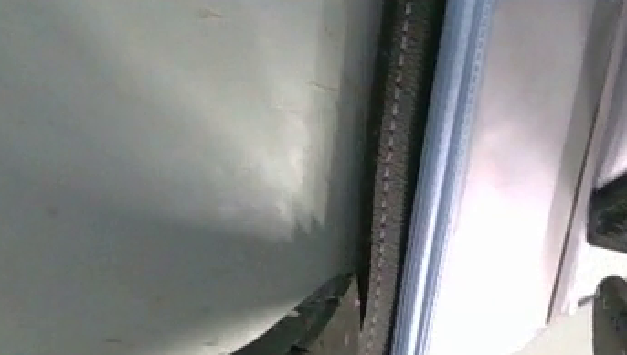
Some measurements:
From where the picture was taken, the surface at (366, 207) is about 150 mm away.
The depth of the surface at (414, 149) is 149 mm.
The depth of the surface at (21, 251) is 113 mm.
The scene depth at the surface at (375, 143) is 145 mm.
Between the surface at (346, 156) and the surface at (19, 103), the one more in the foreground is the surface at (19, 103).
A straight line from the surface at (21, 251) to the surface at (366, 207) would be 61 mm long.
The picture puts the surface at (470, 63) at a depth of 143 mm.
